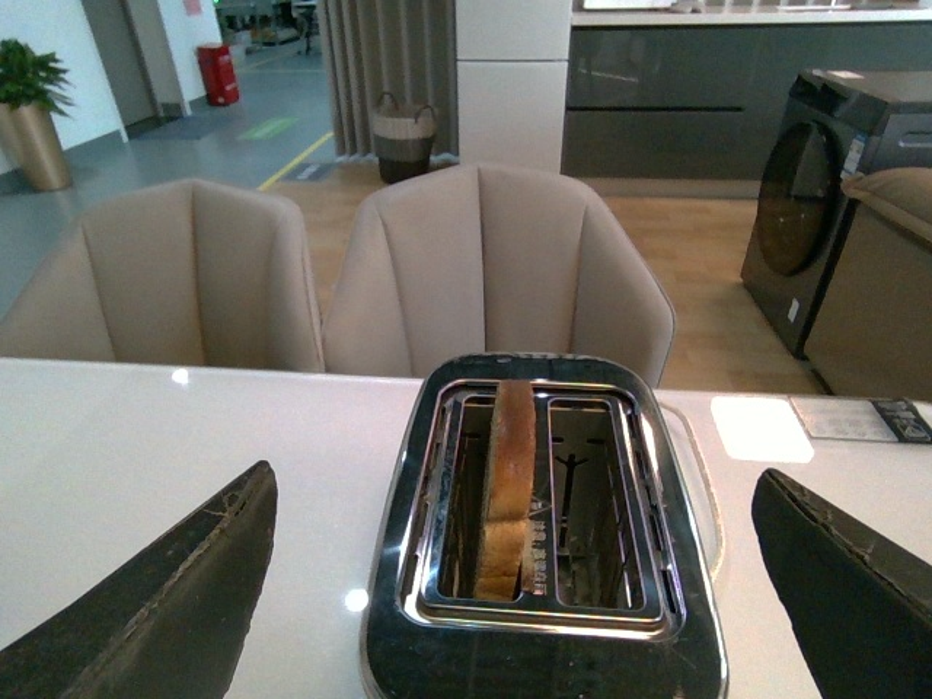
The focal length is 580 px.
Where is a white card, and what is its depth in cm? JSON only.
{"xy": [757, 430], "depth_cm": 63.0}
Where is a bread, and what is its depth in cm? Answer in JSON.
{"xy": [508, 485], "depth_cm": 26.4}
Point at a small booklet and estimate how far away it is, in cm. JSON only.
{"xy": [862, 421], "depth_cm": 63.6}
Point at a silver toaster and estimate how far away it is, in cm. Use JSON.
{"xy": [543, 524], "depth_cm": 28.1}
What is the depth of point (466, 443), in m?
0.372
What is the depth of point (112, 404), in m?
0.692
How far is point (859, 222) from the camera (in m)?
1.747
